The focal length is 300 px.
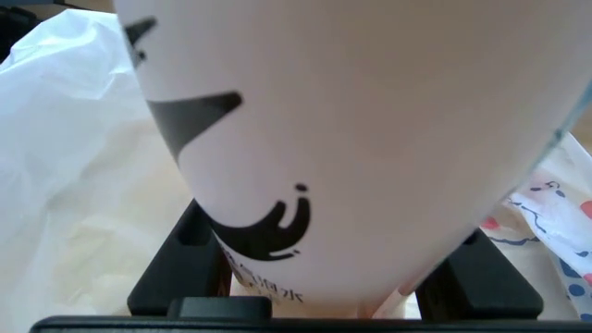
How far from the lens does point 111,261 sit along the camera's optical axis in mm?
152

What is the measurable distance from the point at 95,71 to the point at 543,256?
0.727ft

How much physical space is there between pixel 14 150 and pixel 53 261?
50 millimetres

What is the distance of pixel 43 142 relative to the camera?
0.112 meters

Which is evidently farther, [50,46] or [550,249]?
[550,249]

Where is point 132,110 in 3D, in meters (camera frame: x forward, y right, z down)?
(0.144, -0.078, -0.026)

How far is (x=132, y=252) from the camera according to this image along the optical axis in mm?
162

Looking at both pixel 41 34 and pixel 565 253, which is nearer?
pixel 41 34

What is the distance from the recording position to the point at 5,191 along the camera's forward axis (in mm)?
99

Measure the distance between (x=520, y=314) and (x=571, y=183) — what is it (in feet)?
0.414

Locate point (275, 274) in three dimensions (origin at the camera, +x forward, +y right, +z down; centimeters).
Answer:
(6.8, -0.5, 2.5)

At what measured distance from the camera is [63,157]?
122mm

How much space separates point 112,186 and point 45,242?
0.040 m

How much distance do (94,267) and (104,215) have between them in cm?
2.5

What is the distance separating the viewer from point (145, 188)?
17.0 cm

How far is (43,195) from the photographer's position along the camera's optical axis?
0.116 m

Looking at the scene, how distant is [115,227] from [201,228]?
9.6 centimetres

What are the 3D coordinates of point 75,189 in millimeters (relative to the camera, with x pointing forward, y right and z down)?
(133, -98, 11)

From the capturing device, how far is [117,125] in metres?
0.142

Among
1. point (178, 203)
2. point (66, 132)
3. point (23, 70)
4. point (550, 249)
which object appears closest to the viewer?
point (23, 70)

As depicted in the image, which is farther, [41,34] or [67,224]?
[67,224]

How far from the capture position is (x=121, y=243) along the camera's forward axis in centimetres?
15.8

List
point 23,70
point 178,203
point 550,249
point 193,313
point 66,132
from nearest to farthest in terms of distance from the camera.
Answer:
1. point 193,313
2. point 23,70
3. point 66,132
4. point 550,249
5. point 178,203
